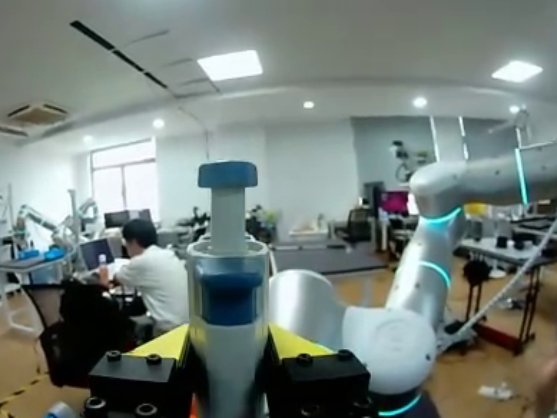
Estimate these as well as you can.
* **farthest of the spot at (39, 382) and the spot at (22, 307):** spot at (22, 307)
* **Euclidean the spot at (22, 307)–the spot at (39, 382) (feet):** 6.8
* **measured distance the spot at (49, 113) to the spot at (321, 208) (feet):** 14.9
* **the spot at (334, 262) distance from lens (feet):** 6.5
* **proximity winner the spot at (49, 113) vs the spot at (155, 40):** spot at (155, 40)
